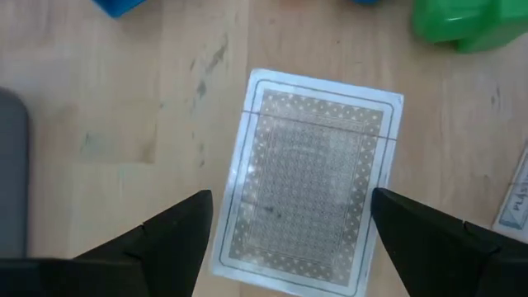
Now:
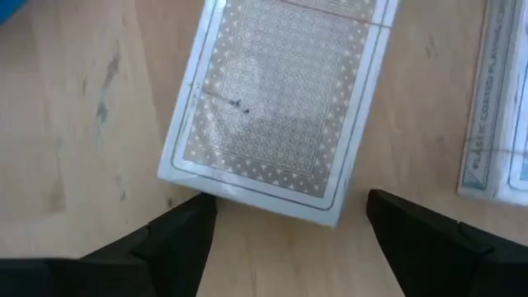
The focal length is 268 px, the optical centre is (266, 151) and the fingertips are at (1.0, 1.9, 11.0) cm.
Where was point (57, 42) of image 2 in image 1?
[178, 27]
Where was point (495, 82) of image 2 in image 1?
out of view
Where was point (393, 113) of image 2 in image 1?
[449, 143]
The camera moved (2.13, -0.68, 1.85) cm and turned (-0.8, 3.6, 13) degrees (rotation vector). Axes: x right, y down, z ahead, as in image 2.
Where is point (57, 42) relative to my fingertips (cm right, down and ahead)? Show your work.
In image 1: (178, 27)
Lens distortion: small
Corrected for the turn = (178, 27) rotated by (0.8, -3.6, -13) degrees = (131, 45)
Parallax in x = 131 − 57 = 74 px
Pixels from centre = 131 − 266 = -135 px
Depth = (focal length × move right − pixels from centre × move ahead) ÷ parallax = (268 × 2.13 − (-135) × 1.85) ÷ 74 = (570.84 − (-249.75)) ÷ 74 = 820.59 ÷ 74 = 11.1 cm
Right of the camera ≈ -8.8 cm
Down from the camera ≈ -4.6 cm
Offset = (right, down, depth) − fingertips = (-8.8, -4.6, 11.1) − (1.0, 1.9, 11.0) = (-9.8, -6.5, 0.1) cm
Would the fingertips close on that exact spot? no
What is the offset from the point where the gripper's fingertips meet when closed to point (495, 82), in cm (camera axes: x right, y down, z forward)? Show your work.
In image 1: out of view, so can't triangulate
Estimated depth ≈ 9.4 cm
Right of the camera = (x − centre x) × depth ÷ focal length = (495 − 266) × 9.4 ÷ 268 = 8.0 cm
Down from the camera = (y − centre y) × depth ÷ focal length = (82 − 151) × 9.4 ÷ 268 = -2.4 cm
Offset = (right, down, depth) − fingertips = (8.0, -2.4, 9.4) − (1.0, 1.9, 11.0) = (7.0, -4.3, -1.6) cm
Would the fingertips close on that exact spot? no
